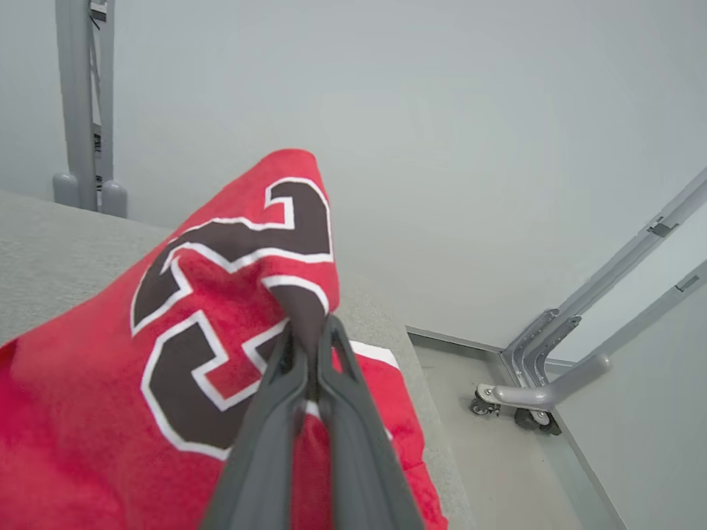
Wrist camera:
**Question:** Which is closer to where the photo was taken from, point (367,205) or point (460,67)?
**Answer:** point (460,67)

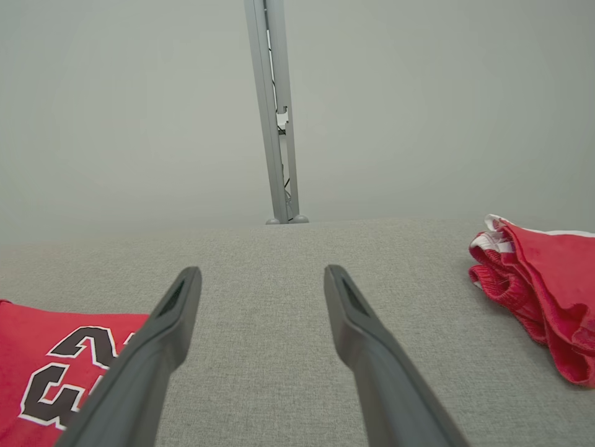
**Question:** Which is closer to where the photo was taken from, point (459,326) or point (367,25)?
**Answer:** point (459,326)

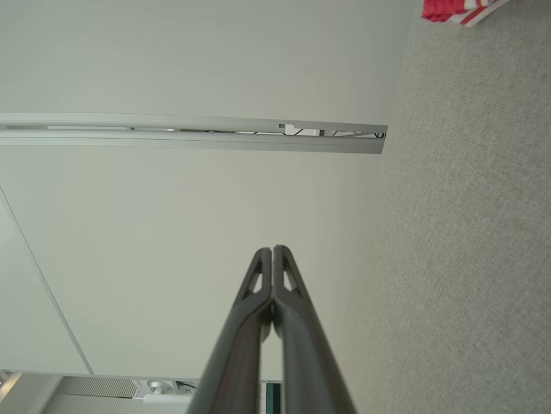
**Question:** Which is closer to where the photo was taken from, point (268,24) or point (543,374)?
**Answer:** point (543,374)

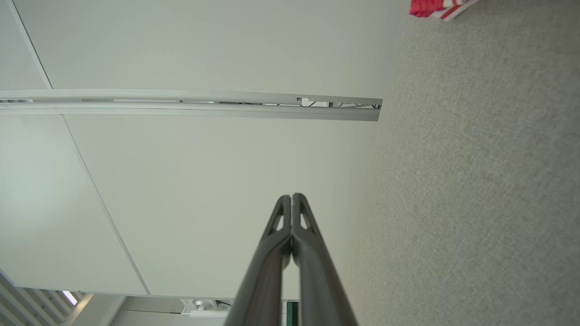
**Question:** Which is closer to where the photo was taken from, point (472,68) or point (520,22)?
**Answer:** point (520,22)

